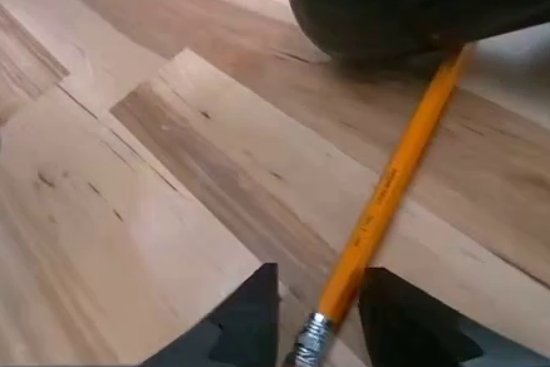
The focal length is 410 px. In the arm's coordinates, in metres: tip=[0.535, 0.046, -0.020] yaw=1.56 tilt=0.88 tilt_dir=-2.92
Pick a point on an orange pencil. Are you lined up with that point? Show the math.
Orange pencil: at (386, 200)
Where the gripper would land if lowered vertically: (326, 277)
Gap right in the picture ≈ 0.018 m
Gap up in the picture ≈ 0.011 m
Picture right, in the arm's axes = (cos(yaw), sin(yaw)) = (cos(1.56), sin(1.56)) = (0.011, 1.000)
Picture up, in the arm's axes = (-sin(yaw), cos(yaw)) = (-1.000, 0.011)
Move = gap right · picture right + gap up · picture up = 0.018 · (0.011, 1.000) + 0.011 · (-1.000, 0.011) = (-0.011, 0.018) m
Target = tip + move = (0.535, 0.046) + (-0.011, 0.018) = (0.524, 0.064) m
Distance to move = √((-0.011)² + 0.018²) = 0.021 m
Lined up (within 0.02 m)? 0.021 ≥ 0.02, so no
